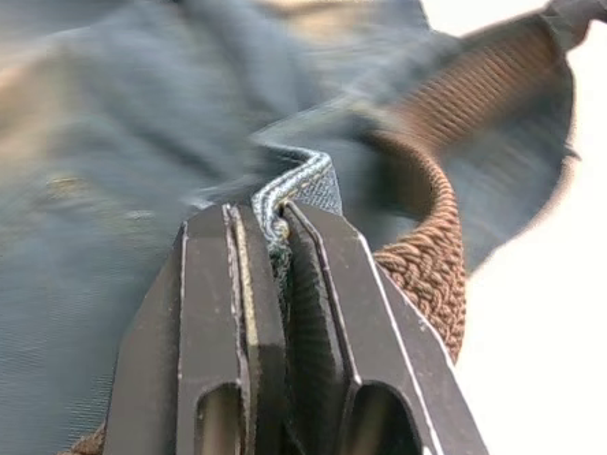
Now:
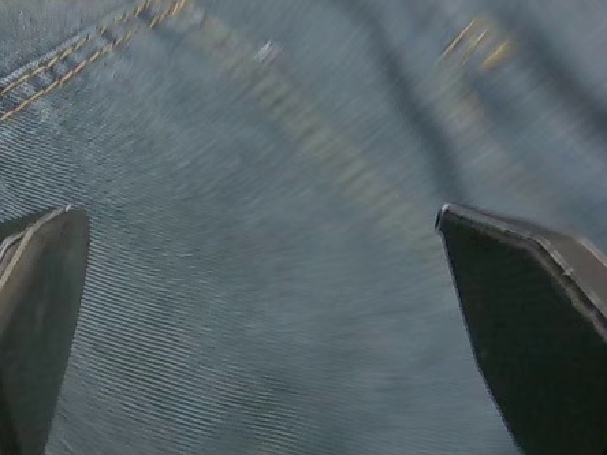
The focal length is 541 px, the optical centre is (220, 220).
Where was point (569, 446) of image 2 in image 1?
on the gripper
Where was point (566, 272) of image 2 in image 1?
on the gripper
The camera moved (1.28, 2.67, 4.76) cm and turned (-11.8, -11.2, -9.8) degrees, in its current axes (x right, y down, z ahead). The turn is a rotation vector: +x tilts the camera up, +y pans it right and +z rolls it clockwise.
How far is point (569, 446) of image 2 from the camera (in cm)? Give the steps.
Same point in image 1: it moves with the camera, so can't triangulate
Depth by eye ≈ 6.9 cm
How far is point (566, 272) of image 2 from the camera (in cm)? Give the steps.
Same point in image 1: it moves with the camera, so can't triangulate
Depth by eye ≈ 6.9 cm
